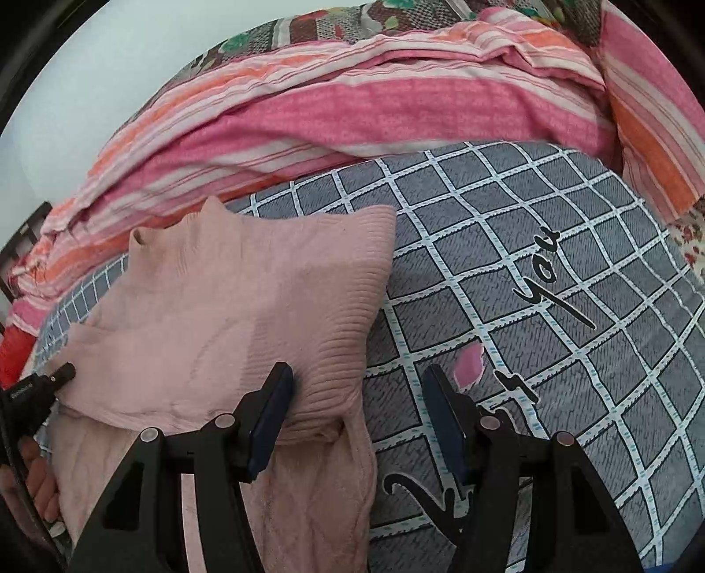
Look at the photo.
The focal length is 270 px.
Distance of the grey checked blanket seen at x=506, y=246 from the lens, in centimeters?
about 16.0cm
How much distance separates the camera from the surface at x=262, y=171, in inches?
about 10.3in
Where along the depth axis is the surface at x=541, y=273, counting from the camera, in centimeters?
about 14.4cm
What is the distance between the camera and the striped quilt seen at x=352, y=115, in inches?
about 8.7in
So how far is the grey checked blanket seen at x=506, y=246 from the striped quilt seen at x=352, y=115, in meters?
about 0.188m
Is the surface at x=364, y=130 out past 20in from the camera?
no
